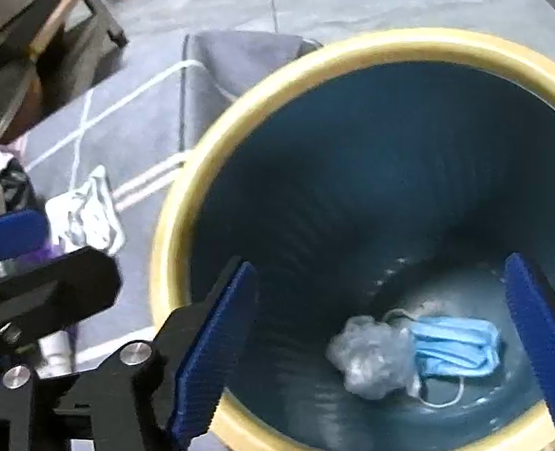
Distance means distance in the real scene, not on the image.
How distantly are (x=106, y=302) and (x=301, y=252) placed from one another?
0.244 m

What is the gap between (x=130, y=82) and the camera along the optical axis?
0.423 metres

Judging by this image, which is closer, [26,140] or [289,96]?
[289,96]

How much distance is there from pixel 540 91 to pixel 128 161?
1.018 ft

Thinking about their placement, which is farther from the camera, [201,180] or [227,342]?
[201,180]

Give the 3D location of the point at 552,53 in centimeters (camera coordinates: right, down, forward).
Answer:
(36.5, -22.7, 48.5)

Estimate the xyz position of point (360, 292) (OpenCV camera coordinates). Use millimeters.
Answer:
(80, 66, 434)

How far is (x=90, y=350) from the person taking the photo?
285mm

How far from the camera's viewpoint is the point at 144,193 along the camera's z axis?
0.329 meters

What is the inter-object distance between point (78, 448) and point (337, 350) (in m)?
0.231

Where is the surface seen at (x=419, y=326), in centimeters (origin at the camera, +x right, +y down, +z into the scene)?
(12.8, 9.8, 39.8)

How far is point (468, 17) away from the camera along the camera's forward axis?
58.0 centimetres

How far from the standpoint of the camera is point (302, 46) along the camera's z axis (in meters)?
0.461

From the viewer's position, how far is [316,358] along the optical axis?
1.202 feet

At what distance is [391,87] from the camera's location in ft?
0.889

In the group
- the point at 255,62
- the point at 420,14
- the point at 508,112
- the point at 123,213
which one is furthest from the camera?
the point at 420,14

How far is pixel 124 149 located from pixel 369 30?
47.0 cm

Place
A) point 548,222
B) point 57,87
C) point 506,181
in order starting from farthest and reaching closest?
1. point 57,87
2. point 506,181
3. point 548,222

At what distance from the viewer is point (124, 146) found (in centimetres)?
37.2

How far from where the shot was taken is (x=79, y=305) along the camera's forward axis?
112mm

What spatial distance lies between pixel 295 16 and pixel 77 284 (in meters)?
0.765

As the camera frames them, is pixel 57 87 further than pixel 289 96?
Yes

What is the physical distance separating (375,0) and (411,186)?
49.5cm
